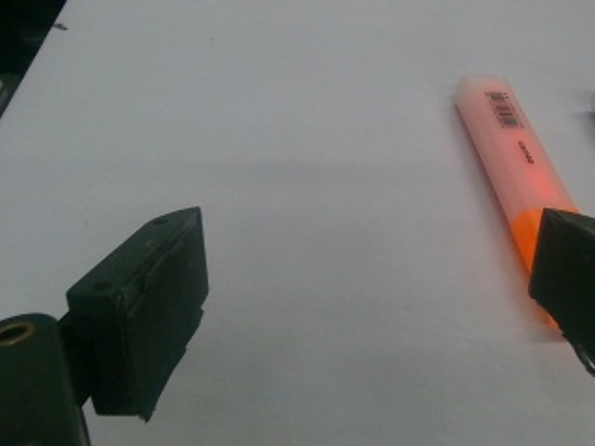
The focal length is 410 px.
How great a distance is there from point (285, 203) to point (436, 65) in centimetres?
12.1

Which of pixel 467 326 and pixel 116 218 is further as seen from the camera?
pixel 116 218

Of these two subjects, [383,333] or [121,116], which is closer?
[383,333]

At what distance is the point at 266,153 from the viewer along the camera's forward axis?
0.557 ft

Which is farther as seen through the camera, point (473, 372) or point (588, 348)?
point (473, 372)

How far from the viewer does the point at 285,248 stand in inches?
5.69

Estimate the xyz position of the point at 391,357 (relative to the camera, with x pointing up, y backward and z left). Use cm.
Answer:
(-4.2, -12.3, -2.9)

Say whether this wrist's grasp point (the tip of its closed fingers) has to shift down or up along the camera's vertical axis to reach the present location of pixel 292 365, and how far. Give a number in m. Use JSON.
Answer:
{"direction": "down", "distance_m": 0.041}

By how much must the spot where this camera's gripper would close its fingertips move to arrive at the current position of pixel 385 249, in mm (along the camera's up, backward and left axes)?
(-8, -35, -14)

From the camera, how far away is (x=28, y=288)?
135 millimetres

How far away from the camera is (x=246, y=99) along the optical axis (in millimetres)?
188

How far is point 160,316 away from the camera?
0.242 feet

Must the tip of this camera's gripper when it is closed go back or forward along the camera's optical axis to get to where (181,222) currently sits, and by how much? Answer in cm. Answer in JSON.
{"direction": "back", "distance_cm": 2.5}

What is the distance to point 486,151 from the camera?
0.530 ft

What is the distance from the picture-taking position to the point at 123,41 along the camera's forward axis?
21.0 cm

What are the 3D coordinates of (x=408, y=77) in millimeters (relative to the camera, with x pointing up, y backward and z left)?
(75, -202, -57)

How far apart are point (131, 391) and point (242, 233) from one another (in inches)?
3.35

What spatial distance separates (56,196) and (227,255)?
69mm

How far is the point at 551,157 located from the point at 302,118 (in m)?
0.11

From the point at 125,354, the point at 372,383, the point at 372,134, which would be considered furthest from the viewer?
the point at 372,134

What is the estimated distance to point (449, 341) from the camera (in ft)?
0.41

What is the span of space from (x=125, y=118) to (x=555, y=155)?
0.627ft

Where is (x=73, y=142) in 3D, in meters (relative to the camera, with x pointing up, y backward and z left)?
(0.033, -0.170, 0.091)

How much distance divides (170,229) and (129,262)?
0.53 inches

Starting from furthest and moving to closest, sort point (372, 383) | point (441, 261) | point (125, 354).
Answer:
point (441, 261), point (372, 383), point (125, 354)

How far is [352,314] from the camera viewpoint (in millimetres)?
131

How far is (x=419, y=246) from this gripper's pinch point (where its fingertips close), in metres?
0.04
